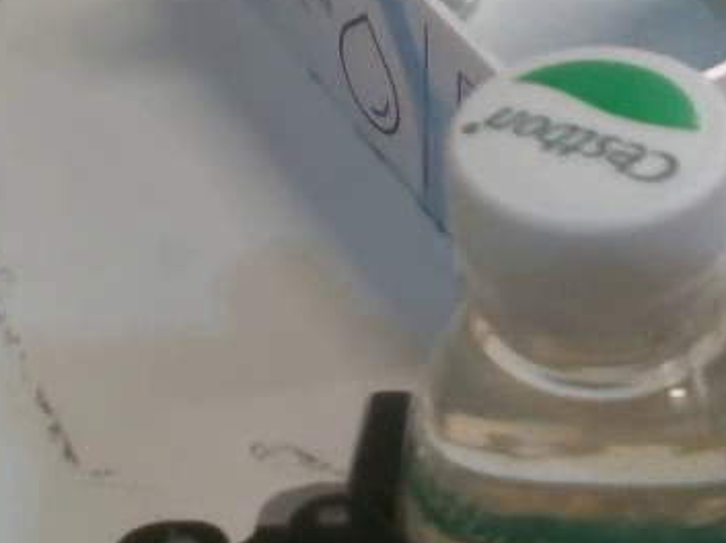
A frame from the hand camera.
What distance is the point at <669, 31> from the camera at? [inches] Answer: It's about 16.9 in away.
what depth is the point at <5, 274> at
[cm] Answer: Somewhere near 37.1 cm.
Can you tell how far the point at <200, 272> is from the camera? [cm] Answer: It's roughly 36.9 cm from the lens.
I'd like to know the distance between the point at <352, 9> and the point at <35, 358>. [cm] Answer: I get 13.6 cm.
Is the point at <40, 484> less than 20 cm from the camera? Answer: No.
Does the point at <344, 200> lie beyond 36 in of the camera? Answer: No.
